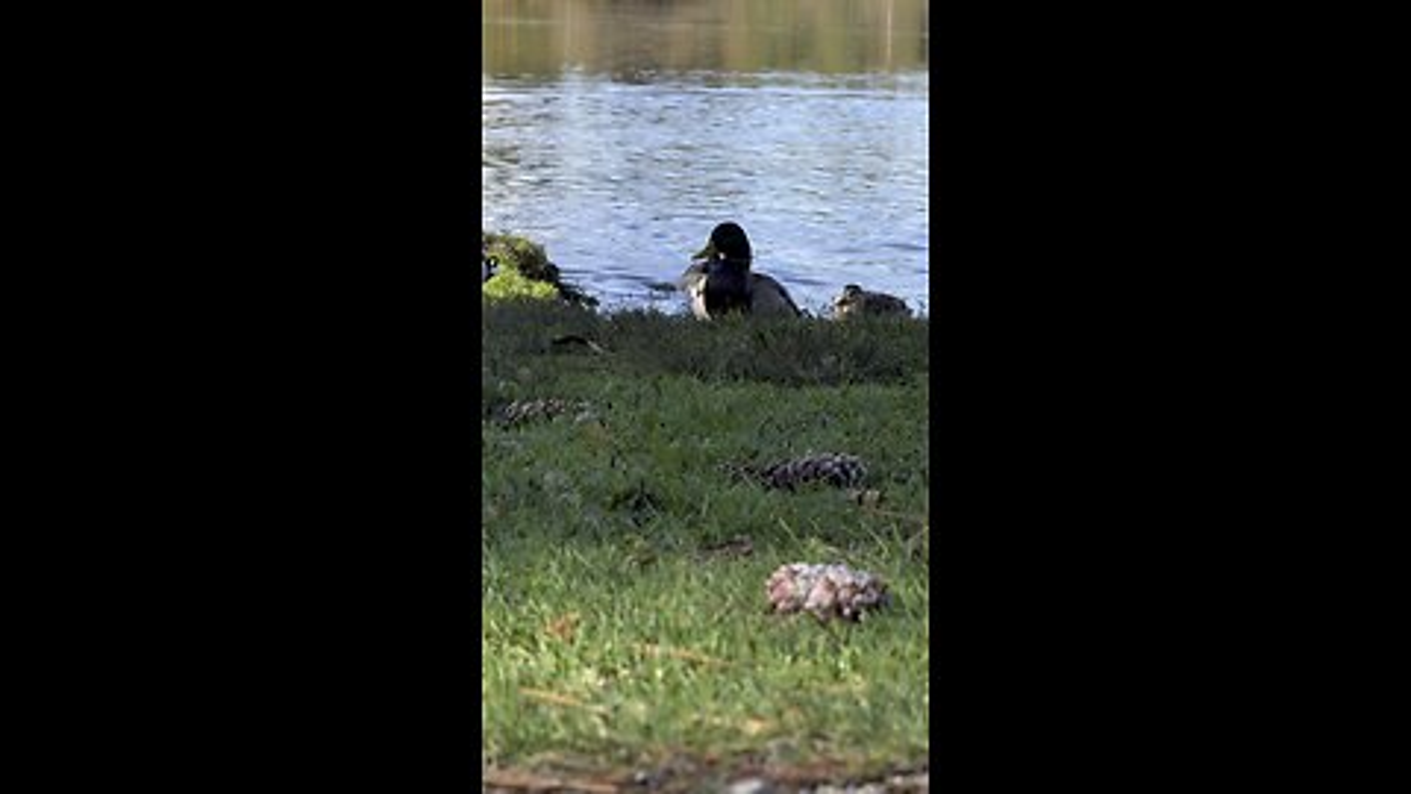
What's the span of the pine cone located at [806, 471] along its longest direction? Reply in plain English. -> Estimated 16 cm.
